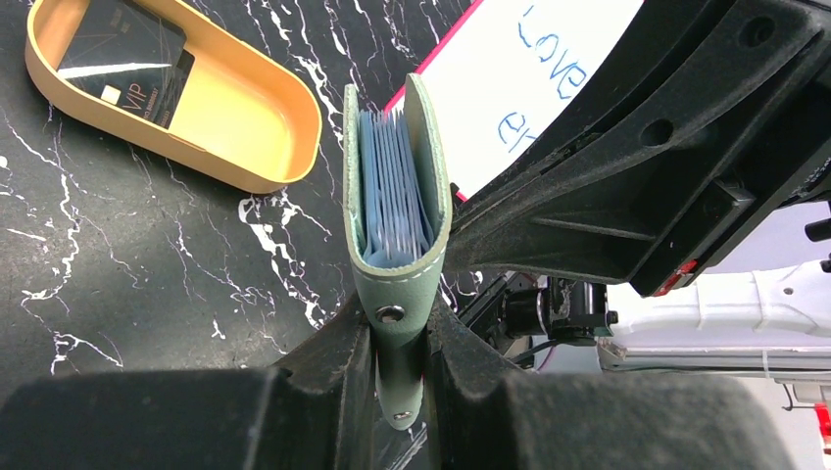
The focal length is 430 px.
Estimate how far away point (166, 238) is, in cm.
29.9
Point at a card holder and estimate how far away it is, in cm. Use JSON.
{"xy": [396, 183], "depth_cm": 10.4}
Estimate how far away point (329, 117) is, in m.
0.430
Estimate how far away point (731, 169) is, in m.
0.139
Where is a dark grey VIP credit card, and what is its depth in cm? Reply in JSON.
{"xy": [120, 61], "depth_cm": 27.5}
